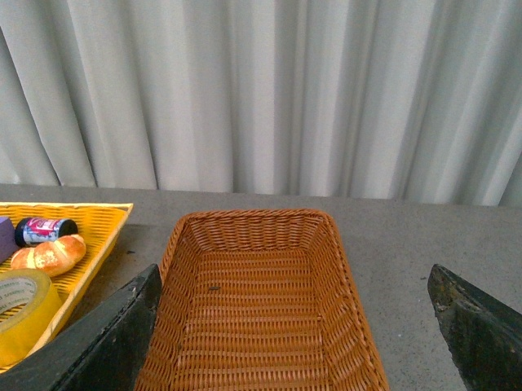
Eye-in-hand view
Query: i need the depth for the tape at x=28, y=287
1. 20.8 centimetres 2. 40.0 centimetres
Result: 2
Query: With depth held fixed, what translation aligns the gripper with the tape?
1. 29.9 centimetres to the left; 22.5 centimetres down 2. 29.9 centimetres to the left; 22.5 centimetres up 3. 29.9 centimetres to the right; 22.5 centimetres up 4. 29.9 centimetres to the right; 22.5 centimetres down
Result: 1
